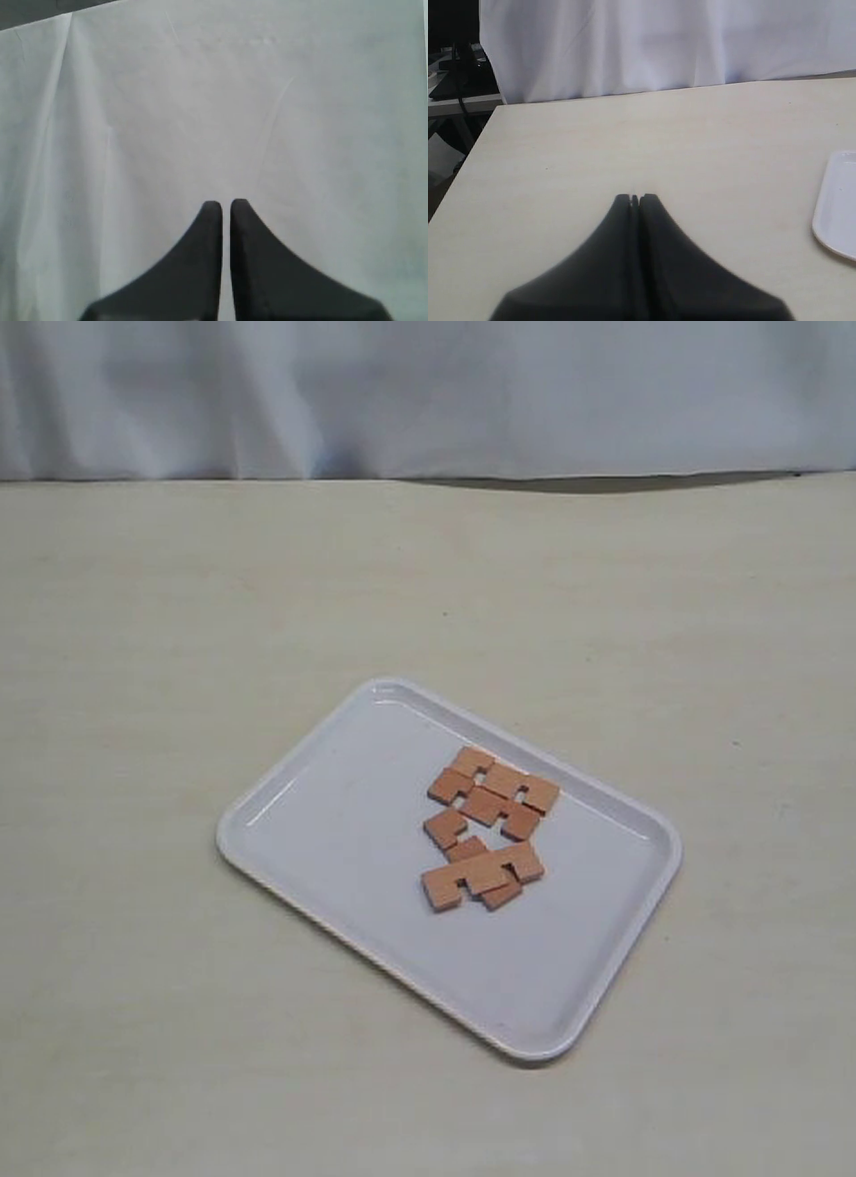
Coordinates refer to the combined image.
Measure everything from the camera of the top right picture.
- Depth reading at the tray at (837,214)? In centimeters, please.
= 35.3
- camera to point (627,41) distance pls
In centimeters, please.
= 62.6
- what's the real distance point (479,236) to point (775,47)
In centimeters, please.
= 60.1
